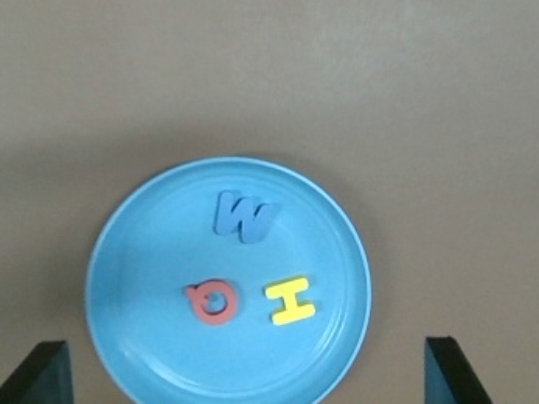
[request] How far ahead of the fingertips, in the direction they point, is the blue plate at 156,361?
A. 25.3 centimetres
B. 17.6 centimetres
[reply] A.
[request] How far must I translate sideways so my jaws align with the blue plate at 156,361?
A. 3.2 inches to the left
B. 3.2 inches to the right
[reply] A.
